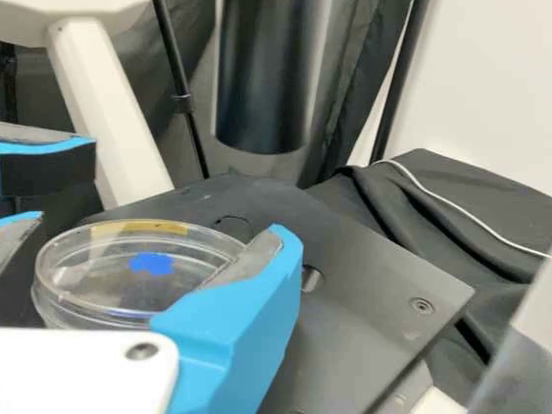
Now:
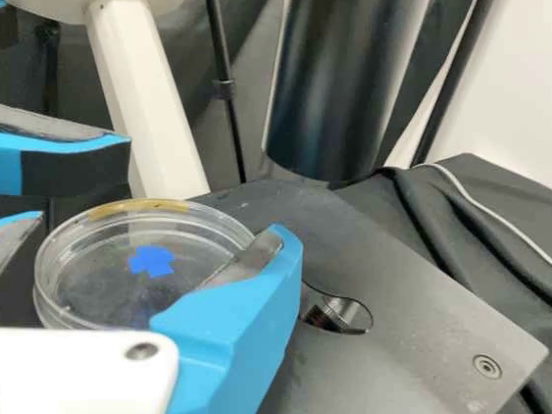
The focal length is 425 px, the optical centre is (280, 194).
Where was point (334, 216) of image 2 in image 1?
[289, 200]
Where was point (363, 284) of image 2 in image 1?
[316, 252]
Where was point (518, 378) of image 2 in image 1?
[448, 312]
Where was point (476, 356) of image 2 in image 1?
[413, 299]
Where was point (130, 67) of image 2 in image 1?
[91, 81]
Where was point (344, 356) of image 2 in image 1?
[301, 309]
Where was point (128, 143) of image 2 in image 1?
[94, 144]
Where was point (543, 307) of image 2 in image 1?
[496, 279]
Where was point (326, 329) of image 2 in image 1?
hidden
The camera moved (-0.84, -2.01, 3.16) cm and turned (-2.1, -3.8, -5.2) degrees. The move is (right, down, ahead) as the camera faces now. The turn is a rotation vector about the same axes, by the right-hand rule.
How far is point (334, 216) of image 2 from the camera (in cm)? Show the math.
In image 1: (289, 200)
Lens distortion: small
Without the rotation = (289, 200) rotated by (2.1, 3.8, 5.2) degrees = (317, 187)
Shift in y = 187 − 216 = -29 px
Pixels from centre = 187 − 194 = -7 px
Depth = (focal length × move down − pixels from centre × move ahead) / shift = (425 × (-2.01) − (-7) × 3.16) / (-29) = (-854.25 − (-22.12)) / (-29) = -832.13 / (-29) = 28.7 cm
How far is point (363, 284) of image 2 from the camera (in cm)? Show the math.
In image 1: (316, 252)
Lens distortion: small
Without the rotation = (316, 252) rotated by (2.1, 3.8, 5.2) degrees = (340, 241)
Shift in y = 241 − 284 = -43 px
Pixels from centre = 241 − 194 = 47 px
Depth = (focal length × move down − pixels from centre × move ahead) / shift = (425 × (-2.01) − 47 × 3.16) / (-43) = (-854.25 − 148.52) / (-43) = -1002.77 / (-43) = 23.3 cm
